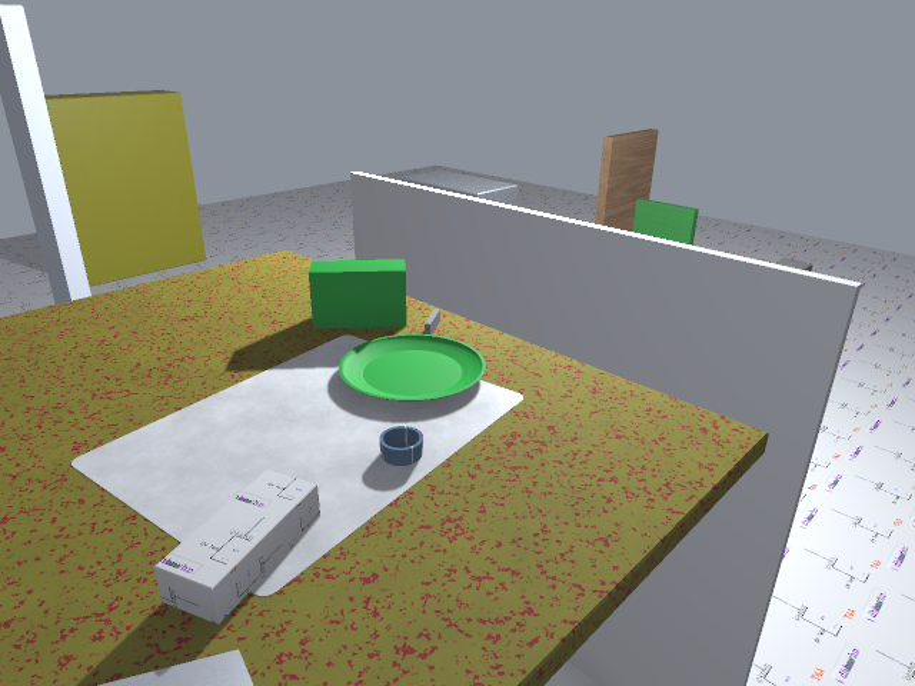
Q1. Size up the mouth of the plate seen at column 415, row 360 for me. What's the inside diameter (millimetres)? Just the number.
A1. 183

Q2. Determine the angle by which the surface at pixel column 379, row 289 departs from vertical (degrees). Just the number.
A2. 0

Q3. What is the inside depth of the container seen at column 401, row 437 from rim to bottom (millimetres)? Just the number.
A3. 19

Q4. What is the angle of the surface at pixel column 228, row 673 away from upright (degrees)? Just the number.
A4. 76

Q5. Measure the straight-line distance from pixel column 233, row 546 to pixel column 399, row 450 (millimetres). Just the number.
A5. 201

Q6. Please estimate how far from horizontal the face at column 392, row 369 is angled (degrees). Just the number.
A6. 0

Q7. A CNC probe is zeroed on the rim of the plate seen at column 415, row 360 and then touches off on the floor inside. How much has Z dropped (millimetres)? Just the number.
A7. 11

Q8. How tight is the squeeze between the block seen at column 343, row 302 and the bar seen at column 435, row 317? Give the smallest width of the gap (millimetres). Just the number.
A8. 36

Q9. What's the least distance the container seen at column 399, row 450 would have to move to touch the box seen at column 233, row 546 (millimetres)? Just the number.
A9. 100

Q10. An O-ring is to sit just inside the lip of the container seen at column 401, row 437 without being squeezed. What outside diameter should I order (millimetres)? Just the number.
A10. 39

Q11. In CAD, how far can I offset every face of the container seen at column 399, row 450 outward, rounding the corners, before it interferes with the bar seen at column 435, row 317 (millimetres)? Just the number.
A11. 283

